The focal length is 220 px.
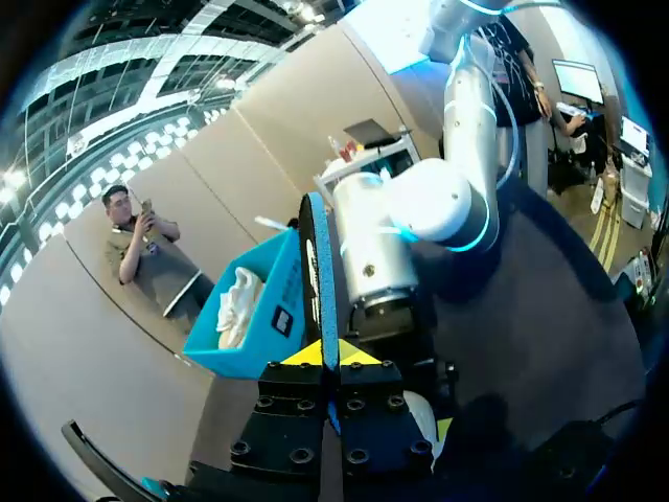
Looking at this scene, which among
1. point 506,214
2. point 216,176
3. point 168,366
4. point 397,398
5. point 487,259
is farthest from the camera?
point 216,176

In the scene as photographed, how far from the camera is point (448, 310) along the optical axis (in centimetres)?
33.1

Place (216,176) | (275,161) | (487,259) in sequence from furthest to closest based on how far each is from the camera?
(275,161) > (216,176) > (487,259)

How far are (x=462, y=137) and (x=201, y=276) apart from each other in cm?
151.8

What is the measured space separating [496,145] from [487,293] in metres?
0.24

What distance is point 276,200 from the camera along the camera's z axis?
2.50 m

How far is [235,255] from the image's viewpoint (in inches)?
87.85

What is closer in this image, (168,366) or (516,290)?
(516,290)

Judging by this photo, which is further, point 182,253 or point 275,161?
point 275,161

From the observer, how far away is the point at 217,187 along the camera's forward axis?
2.06 meters

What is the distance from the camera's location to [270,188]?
2415mm

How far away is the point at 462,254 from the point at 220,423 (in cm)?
69.1

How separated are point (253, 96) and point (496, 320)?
2.62 metres

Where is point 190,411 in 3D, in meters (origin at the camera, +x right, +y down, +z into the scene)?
(-1.053, 1.155, 1.081)

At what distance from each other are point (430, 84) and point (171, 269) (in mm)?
2337

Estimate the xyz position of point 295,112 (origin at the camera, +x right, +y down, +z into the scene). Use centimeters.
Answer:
(-37.0, -144.0, 185.7)

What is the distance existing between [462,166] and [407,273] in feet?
0.58

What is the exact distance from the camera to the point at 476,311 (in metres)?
0.30

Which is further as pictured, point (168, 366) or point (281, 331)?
point (168, 366)

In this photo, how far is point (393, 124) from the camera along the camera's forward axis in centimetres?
167.2

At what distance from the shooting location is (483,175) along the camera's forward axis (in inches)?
9.62

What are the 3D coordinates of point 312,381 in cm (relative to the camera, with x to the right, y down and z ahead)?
(-0.8, 4.8, 7.6)

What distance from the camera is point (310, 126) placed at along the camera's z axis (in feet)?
6.34
